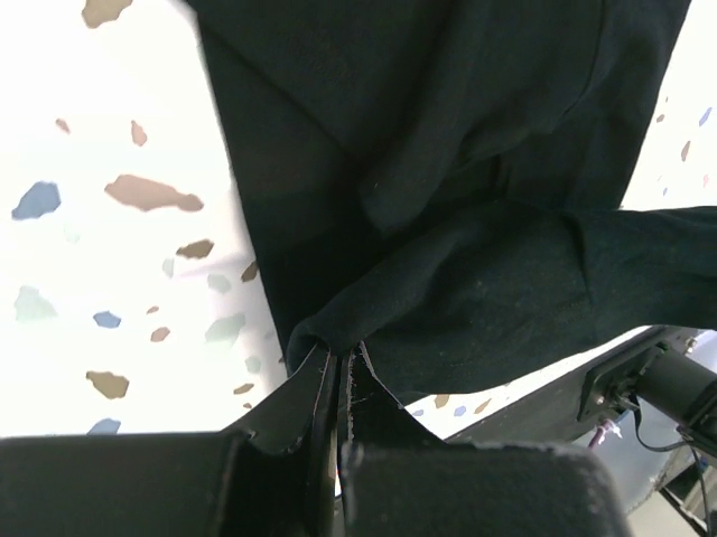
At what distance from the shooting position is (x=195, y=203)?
159mm

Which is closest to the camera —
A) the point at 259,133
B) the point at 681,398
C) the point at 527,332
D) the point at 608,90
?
the point at 259,133

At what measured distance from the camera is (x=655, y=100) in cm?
24.9

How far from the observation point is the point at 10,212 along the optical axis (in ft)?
0.432

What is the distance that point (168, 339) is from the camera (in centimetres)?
17.9

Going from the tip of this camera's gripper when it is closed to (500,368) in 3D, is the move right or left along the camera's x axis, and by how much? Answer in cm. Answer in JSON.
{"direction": "right", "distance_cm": 7.3}

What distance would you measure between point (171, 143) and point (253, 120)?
2.9cm

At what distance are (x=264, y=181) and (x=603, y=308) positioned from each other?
0.168 m

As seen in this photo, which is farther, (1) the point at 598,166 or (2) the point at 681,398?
(2) the point at 681,398

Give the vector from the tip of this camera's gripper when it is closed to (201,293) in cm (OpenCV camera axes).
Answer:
(-5.9, -1.6, 2.9)

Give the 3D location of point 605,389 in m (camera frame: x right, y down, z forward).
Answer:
(0.246, 0.121, 0.445)

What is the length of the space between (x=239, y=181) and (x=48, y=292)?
0.246ft

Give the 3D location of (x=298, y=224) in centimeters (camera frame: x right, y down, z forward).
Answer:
(-2.8, -2.0, 17.9)

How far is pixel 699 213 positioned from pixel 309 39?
20.0 cm

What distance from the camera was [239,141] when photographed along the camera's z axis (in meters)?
0.154

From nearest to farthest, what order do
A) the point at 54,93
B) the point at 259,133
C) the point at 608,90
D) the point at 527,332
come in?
1. the point at 54,93
2. the point at 259,133
3. the point at 527,332
4. the point at 608,90

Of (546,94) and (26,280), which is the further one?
(546,94)

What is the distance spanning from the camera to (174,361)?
0.186 meters

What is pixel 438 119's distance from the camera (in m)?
0.169

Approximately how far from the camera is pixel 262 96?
15.0 cm

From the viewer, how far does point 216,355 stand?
195 millimetres

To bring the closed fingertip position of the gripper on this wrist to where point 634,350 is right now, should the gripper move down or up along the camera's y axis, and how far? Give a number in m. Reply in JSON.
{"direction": "down", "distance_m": 0.056}

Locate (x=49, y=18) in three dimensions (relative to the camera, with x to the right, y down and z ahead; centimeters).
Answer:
(-8.5, -6.8, 11.6)

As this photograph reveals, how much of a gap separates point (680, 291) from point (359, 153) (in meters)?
0.170

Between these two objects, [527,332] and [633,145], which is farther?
[633,145]

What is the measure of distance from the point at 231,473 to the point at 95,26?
0.454 ft

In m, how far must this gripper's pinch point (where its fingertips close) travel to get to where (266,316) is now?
0.063
